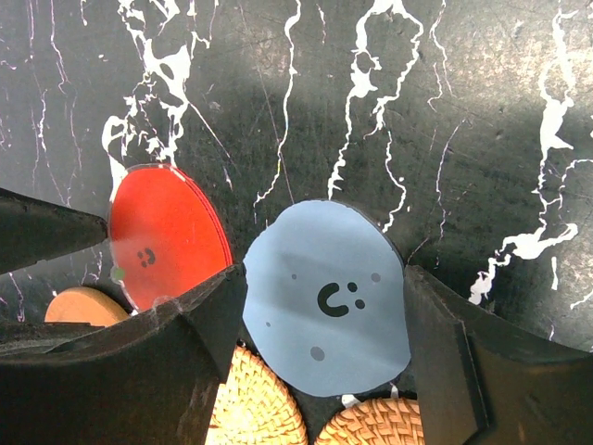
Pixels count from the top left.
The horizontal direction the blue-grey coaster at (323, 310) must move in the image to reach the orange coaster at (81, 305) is left.
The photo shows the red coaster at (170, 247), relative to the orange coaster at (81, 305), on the right.
